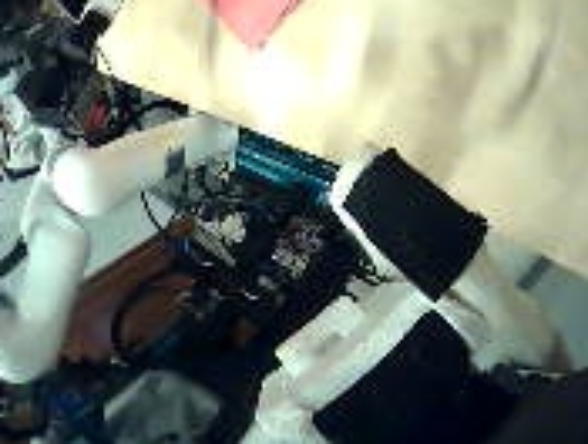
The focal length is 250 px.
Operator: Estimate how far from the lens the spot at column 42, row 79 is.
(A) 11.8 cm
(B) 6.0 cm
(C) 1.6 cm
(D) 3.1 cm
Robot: (A)
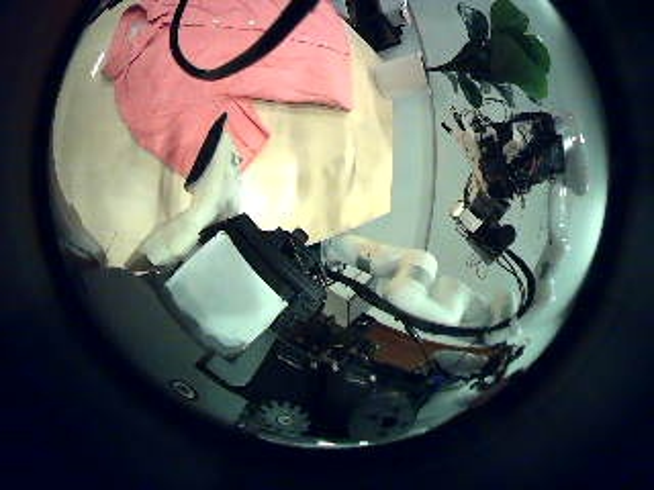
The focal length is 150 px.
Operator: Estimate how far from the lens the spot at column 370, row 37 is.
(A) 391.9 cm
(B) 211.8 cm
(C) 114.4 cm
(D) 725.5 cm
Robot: (C)
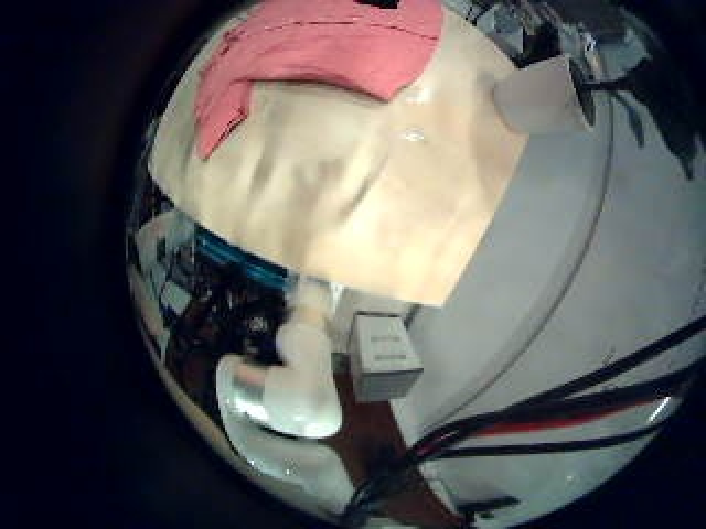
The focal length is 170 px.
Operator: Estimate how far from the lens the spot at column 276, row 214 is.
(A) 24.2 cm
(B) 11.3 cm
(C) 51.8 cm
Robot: (A)
